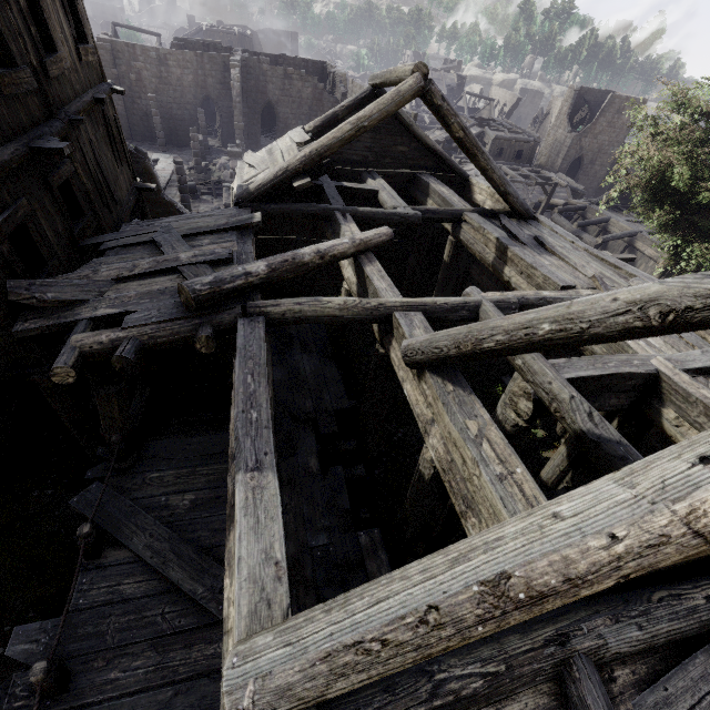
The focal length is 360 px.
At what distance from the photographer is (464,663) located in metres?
2.42

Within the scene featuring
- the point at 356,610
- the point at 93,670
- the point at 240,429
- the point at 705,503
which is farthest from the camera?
the point at 93,670

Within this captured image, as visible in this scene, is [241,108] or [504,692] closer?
[504,692]

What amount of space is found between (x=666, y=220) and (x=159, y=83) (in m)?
37.2

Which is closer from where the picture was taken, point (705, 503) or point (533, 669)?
point (705, 503)

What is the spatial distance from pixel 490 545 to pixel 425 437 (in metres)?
2.83

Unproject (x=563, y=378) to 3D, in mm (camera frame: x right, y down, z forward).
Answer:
(2877, 330, 4910)

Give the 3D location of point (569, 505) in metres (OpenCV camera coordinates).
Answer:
(1.13, 0.79, 1.87)

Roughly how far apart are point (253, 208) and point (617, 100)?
4785 centimetres

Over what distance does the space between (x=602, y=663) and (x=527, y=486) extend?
54.2 inches

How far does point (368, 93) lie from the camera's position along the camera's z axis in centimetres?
1197

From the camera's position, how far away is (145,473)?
21.3 feet

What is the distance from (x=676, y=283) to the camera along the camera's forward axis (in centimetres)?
280

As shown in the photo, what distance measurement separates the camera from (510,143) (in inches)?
1479

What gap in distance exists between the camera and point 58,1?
320 inches

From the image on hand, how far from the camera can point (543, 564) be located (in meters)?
1.77

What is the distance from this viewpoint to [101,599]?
5008 mm

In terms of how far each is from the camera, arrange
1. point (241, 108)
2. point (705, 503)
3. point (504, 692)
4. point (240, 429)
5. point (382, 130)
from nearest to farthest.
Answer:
1. point (705, 503)
2. point (504, 692)
3. point (240, 429)
4. point (382, 130)
5. point (241, 108)

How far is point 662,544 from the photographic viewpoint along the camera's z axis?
166 cm

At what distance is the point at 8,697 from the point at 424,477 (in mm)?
5642

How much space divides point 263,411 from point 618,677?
376 centimetres

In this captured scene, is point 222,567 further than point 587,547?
Yes

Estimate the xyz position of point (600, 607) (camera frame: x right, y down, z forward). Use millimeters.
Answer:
(1948, 2001, 2814)
